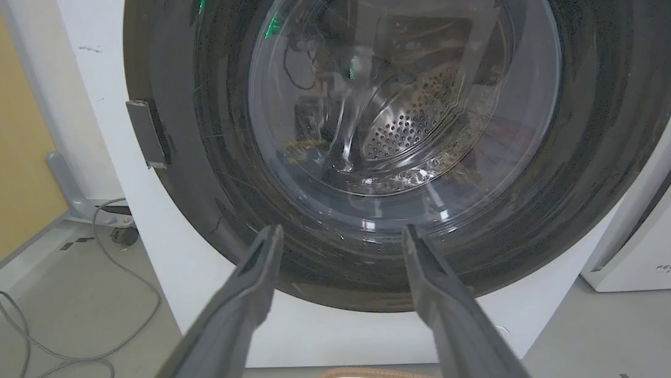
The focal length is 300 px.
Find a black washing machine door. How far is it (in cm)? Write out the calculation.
Position in the image: (606, 156)
Endpoints: (143, 156), (650, 156)
Apparent size = 650 - 143 = 507 px
Actual size ≈ 48.6 cm
Depth = focal length · actual size / apparent size = 300 · 48.6 / 507 = 28.8 cm
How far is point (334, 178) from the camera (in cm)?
38.1
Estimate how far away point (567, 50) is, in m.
0.277
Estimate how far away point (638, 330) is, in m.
0.661
